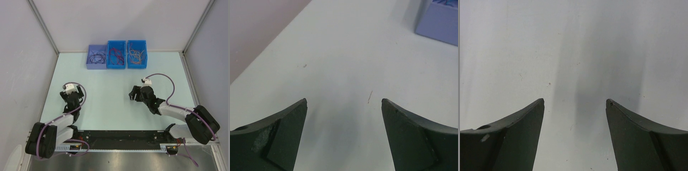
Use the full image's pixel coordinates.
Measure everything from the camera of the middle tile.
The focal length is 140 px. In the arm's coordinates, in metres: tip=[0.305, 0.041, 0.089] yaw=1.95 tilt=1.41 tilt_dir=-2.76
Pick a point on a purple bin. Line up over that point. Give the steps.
Purple bin: pixel (440, 21)
Where the gripper would land: (344, 120)
Gap right in the image: about 0.191 m
Gap up in the image: about 0.181 m
Image right, in the arm's axes = (cos(yaw), sin(yaw)) = (cos(1.95), sin(1.95)) = (-0.370, 0.929)
Image up, in the arm's axes = (-sin(yaw), cos(yaw)) = (-0.929, -0.370)
Move = gap right * image right + gap up * image up = 0.191 * (-0.370, 0.929) + 0.181 * (-0.929, -0.370) = (-0.239, 0.110) m
New position = tip + move = (0.305, 0.041) + (-0.239, 0.110) = (0.066, 0.151) m
Length of the move = sqrt((-0.239)^2 + 0.110^2) = 0.263 m
Lined up already (within 0.02 m)? 0.263 >= 0.02, so no
